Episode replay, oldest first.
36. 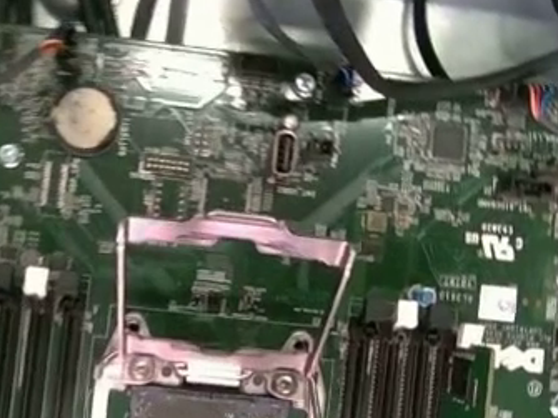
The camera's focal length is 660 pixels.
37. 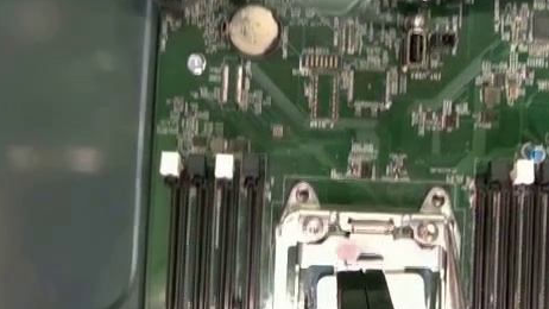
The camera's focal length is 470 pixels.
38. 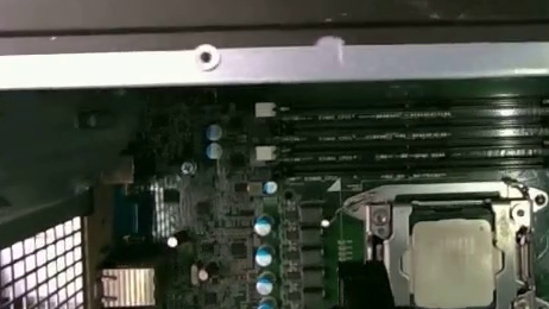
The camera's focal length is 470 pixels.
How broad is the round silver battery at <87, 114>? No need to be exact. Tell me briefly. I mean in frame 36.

Close to 2cm.

